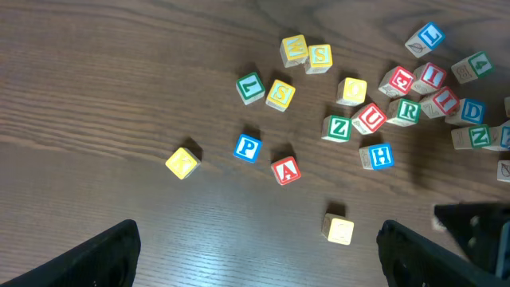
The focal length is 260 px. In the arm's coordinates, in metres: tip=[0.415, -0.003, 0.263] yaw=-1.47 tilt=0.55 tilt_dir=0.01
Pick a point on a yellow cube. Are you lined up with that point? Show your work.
Yellow cube: at (280, 95)
Spot straight below the gripper: (244, 184)
Error right in the picture ≈ 0.045 m
Error up in the picture ≈ 0.119 m
Picture right, in the arm's axes = (cos(yaw), sin(yaw)) = (cos(-1.47), sin(-1.47)) = (0.101, -0.995)
Picture up, in the arm's axes = (-sin(yaw), cos(yaw)) = (0.995, 0.101)
Move = error right × picture right + error up × picture up = 0.045 × (0.101, -0.995) + 0.119 × (0.995, 0.101) = (0.123, -0.033) m
Target = tip + move = (0.415, -0.003) + (0.123, -0.033) = (0.538, -0.036) m
Distance to move = √(0.123² + (-0.033)²) = 0.127 m
Lined up (within 0.02 m)? 0.127 ≥ 0.02, so no
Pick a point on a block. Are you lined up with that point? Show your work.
Block: at (427, 38)
Spot straight below the gripper: (244, 184)
Error right in the picture ≈ 0.249 m
Error up in the picture ≈ 0.204 m
Picture right, in the arm's axes = (cos(yaw), sin(yaw)) = (cos(-1.47), sin(-1.47)) = (0.101, -0.995)
Picture up, in the arm's axes = (-sin(yaw), cos(yaw)) = (0.995, 0.101)
Move = error right × picture right + error up × picture up = 0.249 × (0.101, -0.995) + 0.204 × (0.995, 0.101) = (0.228, -0.227) m
Target = tip + move = (0.415, -0.003) + (0.228, -0.227) = (0.643, -0.230) m
Distance to move = √(0.228² + (-0.227)²) = 0.322 m
Lined up (within 0.02 m)? 0.322 ≥ 0.02, so no
